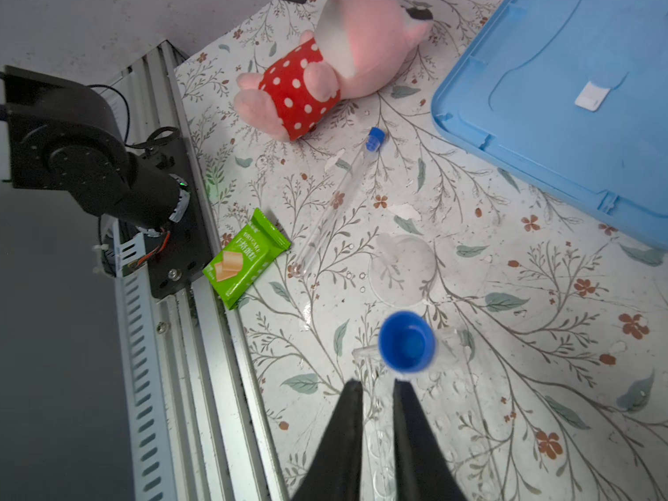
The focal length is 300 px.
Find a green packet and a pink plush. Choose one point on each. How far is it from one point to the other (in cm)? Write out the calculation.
Green packet: at (259, 243), depth ≈ 28.7 cm
Pink plush: at (347, 59), depth ≈ 26.7 cm
Difference in the image plane ≈ 17.9 cm
Depth difference = 28.7 − 26.7 = 2.0 cm
Total distance = √(difference in the image plane² + depth difference²) = √(17.9² + 2.0²) = 18.0 cm
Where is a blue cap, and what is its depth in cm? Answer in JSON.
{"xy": [376, 136], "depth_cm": 29.8}
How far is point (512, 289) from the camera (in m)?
0.231
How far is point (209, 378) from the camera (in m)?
0.273
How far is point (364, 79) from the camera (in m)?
0.281
